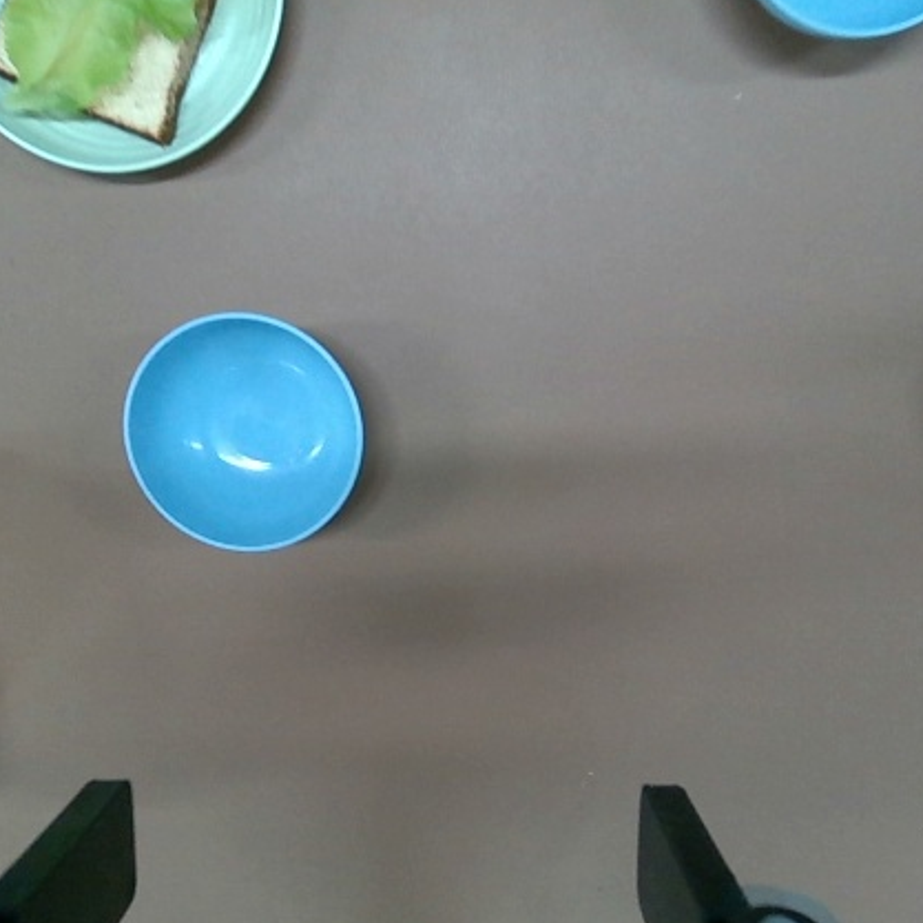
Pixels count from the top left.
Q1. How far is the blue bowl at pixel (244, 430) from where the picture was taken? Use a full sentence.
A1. From where the picture was taken, the blue bowl at pixel (244, 430) is about 51.7 cm away.

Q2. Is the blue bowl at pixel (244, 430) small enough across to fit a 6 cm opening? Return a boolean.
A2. False

